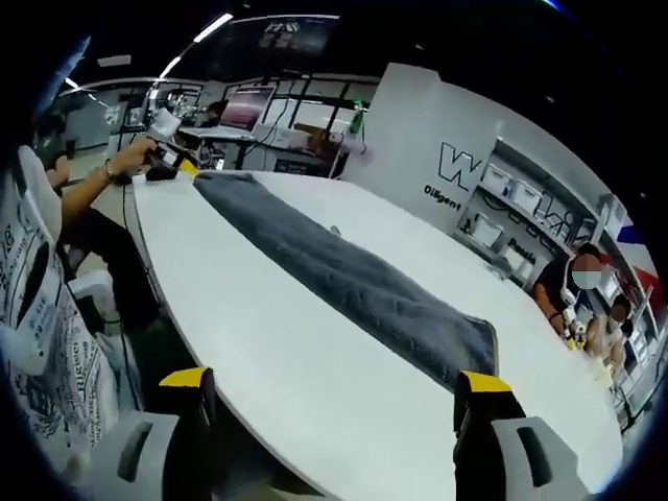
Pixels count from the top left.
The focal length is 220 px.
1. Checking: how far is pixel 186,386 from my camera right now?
6.9 centimetres
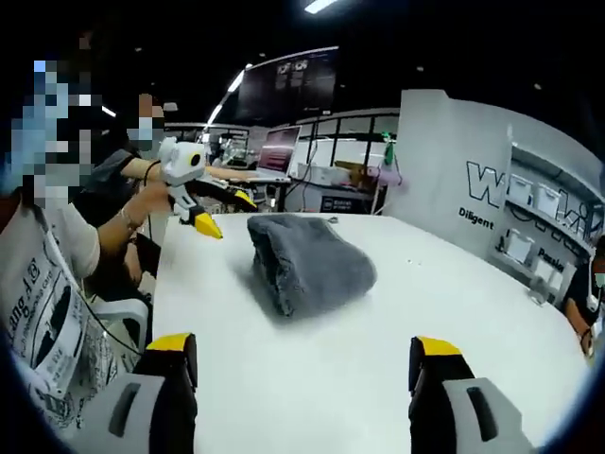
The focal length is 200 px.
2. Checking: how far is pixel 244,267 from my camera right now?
35.0 centimetres
